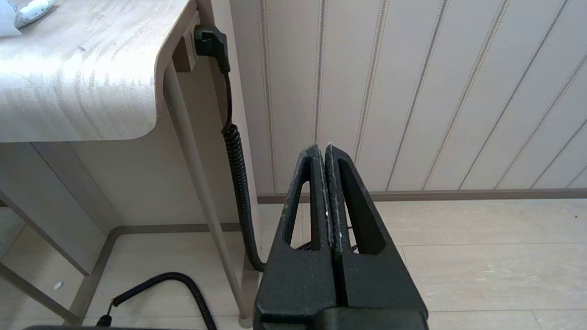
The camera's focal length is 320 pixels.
**For my depth test, please say which of the spot at column 309, row 46 and the spot at column 28, row 234 is the farther object. Reply in plain English.**
The spot at column 28, row 234.

**For the spot at column 434, row 3 and the spot at column 456, row 310, which is farther from the camera? Reply in plain English.**
That would be the spot at column 456, row 310.

**I need to know if the spot at column 488, row 246 is closer than 200 cm to the camera. (Y/N)**
Y

**Estimate depth: the spot at column 381, row 118. I need it in cm. Reply in plain English.**
Its depth is about 93.8 cm.

**Say the depth of the spot at column 490, row 328. I need it in cm. Reply in plain English.**
91.3 cm or so.

